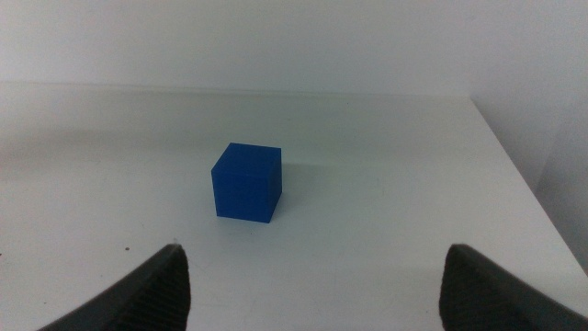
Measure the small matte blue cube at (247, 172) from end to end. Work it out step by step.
True size ≈ 6.8 cm
Opposite edges: (242, 219), (250, 146)
Size in pixels = √((250 − 242)² + (219 − 146)²) = 73 px
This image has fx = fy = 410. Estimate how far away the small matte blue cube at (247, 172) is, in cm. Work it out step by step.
Distance = focal length × true size ÷ size in pixels = 410 × 6.8 ÷ 73 = 38.2 cm
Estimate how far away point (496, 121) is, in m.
0.652
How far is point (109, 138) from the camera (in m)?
0.508
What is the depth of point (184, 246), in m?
0.360
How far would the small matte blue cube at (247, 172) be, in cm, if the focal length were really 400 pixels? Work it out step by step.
Distance = focal length × true size ÷ size in pixels = 400 × 6.8 ÷ 73 = 37.3 cm
